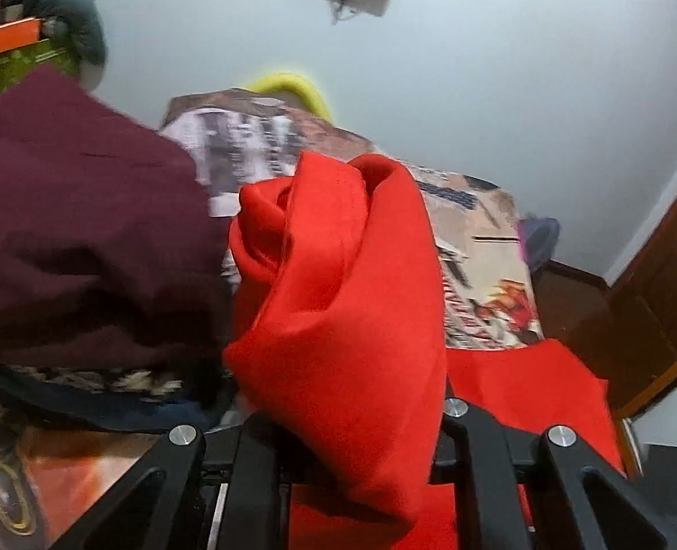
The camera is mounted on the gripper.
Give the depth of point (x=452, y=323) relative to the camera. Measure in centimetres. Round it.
~47 centimetres
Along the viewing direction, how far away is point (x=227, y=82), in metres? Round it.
~1.15 metres
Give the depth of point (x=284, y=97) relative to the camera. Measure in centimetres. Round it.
~118 centimetres
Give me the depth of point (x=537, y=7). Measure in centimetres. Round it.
~86 centimetres
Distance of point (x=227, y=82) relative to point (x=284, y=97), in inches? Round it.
~9 inches
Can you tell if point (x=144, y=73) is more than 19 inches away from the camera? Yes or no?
Yes
